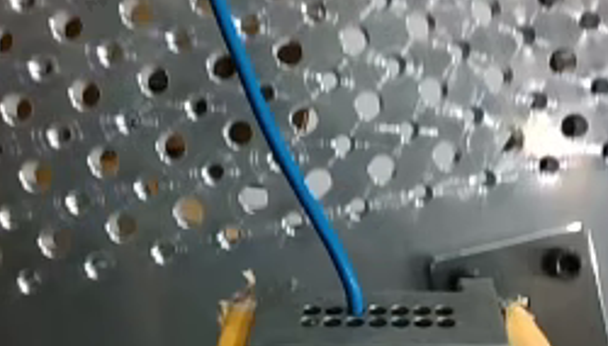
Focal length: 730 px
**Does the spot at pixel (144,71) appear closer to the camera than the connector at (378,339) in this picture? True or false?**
false

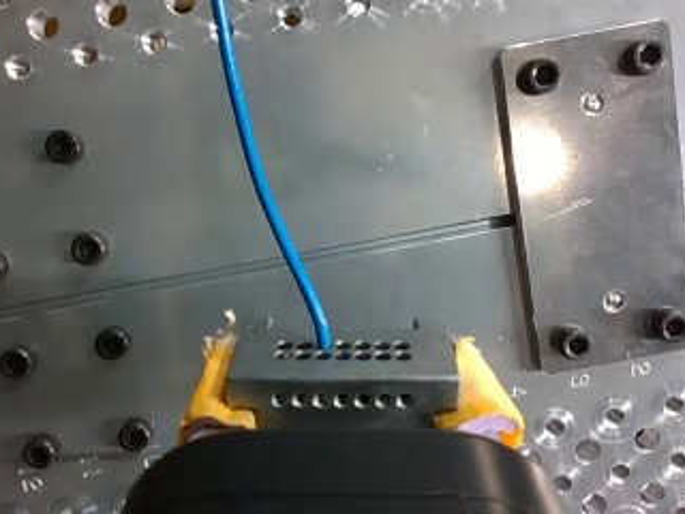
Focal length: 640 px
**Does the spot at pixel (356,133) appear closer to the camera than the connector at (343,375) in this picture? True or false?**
false

